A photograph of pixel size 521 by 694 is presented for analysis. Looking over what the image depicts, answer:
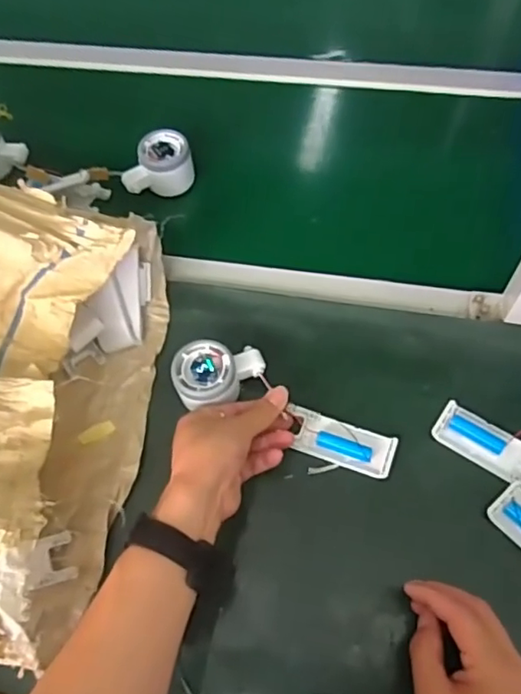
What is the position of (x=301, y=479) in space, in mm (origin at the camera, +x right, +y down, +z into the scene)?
(37, 120, 519)

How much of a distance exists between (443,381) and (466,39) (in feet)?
2.61

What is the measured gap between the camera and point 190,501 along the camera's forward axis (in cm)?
42.1

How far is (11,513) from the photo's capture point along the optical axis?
0.39 meters

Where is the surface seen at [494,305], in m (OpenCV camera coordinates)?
(0.236, -0.041, 0.592)

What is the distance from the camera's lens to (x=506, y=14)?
3.445ft

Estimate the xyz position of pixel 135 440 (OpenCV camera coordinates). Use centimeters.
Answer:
(-11.9, 8.9, 54.6)

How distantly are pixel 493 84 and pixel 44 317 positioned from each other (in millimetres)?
652

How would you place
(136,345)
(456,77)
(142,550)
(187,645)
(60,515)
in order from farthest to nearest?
(456,77) > (136,345) > (60,515) > (187,645) > (142,550)

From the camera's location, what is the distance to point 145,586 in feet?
1.24

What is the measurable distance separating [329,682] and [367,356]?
0.957ft

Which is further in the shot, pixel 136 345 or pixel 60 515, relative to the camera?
pixel 136 345

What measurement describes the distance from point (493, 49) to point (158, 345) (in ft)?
2.95

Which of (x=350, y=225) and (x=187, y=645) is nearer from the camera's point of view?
(x=187, y=645)

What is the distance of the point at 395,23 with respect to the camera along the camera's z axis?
108.4cm

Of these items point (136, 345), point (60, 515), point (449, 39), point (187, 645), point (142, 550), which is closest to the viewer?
point (142, 550)

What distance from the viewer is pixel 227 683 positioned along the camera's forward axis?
44.6cm

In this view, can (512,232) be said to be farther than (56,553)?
Yes

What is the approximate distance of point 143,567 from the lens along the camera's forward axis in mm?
385

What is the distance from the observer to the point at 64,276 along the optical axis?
51.1 centimetres

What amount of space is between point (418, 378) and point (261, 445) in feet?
0.55

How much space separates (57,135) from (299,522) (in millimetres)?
758

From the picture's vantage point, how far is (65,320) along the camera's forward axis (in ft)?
1.67
